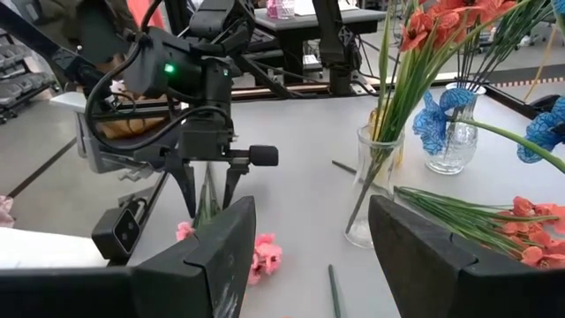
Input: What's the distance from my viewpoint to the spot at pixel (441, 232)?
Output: 74 millimeters
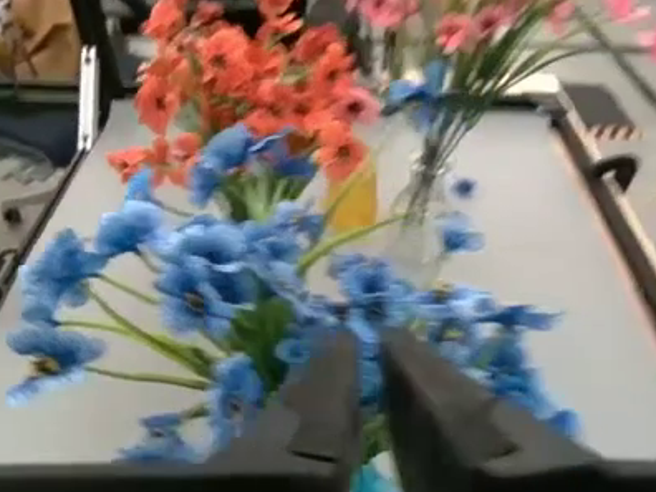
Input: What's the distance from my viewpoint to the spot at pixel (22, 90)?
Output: 876 millimeters
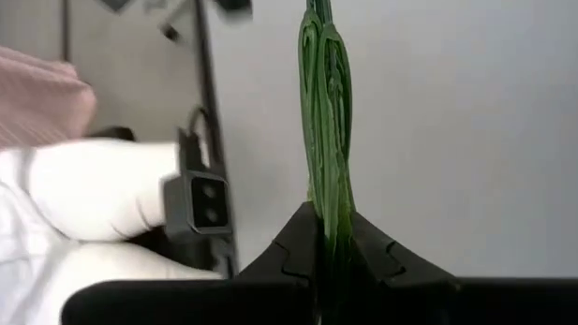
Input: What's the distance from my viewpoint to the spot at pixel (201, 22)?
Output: 297 millimeters
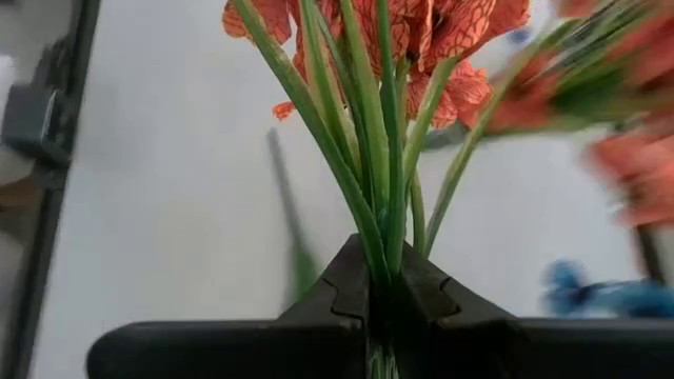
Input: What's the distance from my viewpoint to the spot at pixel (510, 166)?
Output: 450 millimeters
